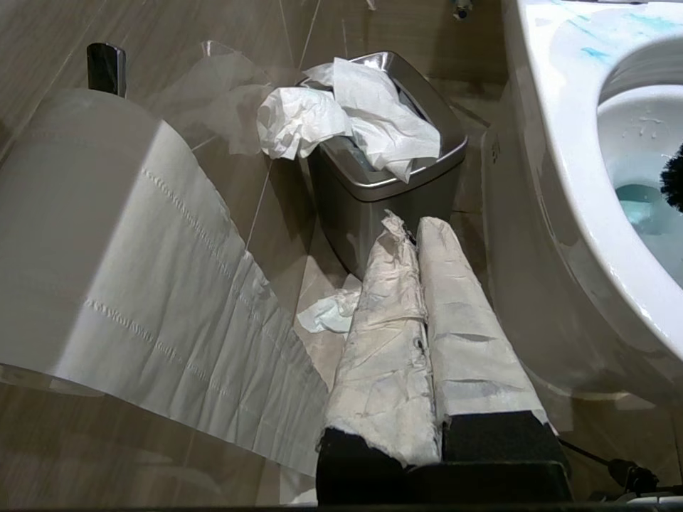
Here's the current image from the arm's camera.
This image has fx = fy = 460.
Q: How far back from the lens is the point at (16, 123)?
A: around 22.2 centimeters
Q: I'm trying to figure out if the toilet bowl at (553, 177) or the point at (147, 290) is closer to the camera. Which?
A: the point at (147, 290)
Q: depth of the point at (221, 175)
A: around 45.7 centimeters
